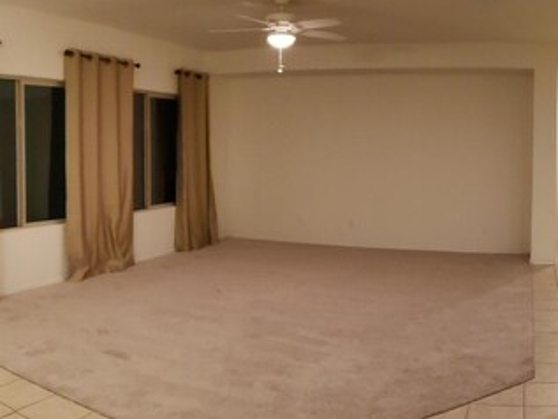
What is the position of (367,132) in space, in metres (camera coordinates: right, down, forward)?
(1.09, -0.96, 7.70)

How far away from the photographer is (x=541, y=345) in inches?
156

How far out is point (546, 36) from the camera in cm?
621

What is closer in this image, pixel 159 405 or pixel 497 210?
pixel 159 405

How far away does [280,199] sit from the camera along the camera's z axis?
8105mm

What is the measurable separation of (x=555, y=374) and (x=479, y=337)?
2.19 feet

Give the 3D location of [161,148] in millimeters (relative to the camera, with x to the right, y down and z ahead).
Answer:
(-1432, -731, 7137)

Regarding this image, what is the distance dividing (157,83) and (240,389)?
4.47 meters

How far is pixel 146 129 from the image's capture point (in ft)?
22.5

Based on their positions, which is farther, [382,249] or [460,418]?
[382,249]

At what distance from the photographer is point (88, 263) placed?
5.72 metres

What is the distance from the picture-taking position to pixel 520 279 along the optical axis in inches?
233

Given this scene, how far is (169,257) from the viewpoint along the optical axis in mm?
6792

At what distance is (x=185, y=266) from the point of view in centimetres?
633

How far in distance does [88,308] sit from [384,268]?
3.18 m

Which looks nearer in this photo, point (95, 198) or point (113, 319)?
point (113, 319)

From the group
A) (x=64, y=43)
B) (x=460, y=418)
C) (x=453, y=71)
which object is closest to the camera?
(x=460, y=418)

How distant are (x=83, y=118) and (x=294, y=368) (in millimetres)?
3384

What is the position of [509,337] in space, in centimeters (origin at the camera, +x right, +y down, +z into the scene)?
(150, 84, 410)

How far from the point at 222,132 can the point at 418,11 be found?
3579mm

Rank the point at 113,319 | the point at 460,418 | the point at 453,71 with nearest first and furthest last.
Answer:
the point at 460,418 < the point at 113,319 < the point at 453,71

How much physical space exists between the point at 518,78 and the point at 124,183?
15.3 feet

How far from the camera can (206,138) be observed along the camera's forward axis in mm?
7440
